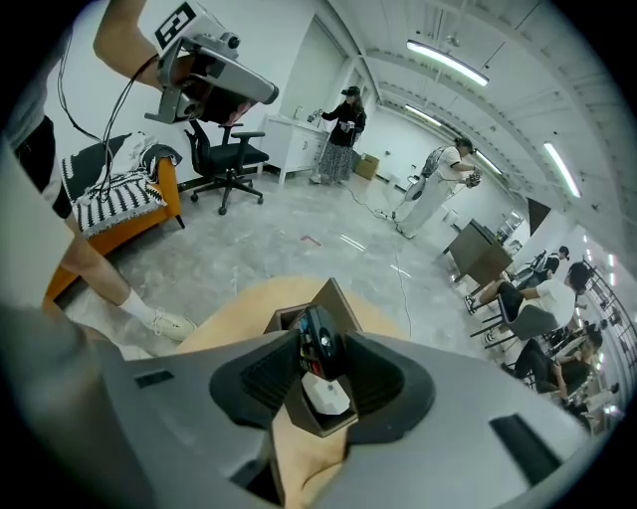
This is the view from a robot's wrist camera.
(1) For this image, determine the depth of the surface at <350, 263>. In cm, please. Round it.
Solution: 118 cm.
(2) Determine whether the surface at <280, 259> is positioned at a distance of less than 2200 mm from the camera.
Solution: Yep.
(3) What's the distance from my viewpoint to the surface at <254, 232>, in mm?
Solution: 1096 mm.
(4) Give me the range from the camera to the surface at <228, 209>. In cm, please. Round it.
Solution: 119 cm.
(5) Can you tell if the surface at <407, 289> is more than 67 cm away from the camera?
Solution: Yep.
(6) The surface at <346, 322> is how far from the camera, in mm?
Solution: 149 mm.
